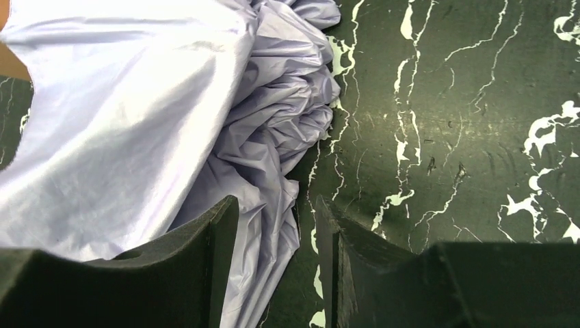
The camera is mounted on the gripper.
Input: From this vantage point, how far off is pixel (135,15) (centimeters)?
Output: 14.7 centimeters
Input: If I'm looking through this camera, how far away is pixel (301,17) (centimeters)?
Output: 24.5 centimeters
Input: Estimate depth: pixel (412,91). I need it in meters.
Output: 0.233 meters
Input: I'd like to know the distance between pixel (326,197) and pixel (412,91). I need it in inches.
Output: 4.4 inches
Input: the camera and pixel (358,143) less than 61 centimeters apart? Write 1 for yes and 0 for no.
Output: 1
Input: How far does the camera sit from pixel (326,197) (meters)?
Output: 0.260 meters
